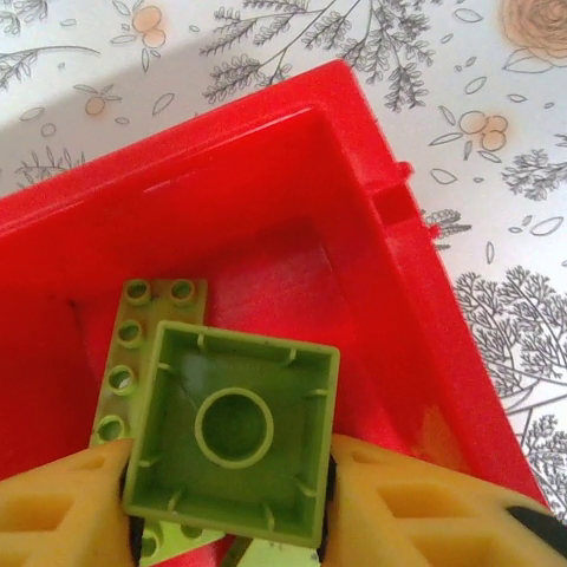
Operator: For someone behind the camera facing the same way, is the red bin at [194, 130] on their right-hand side?
Robot: no
Operator: To drag the green plate at [136, 343] toward the centre of the photo, which way should it be pulled, left or right?
Robot: right
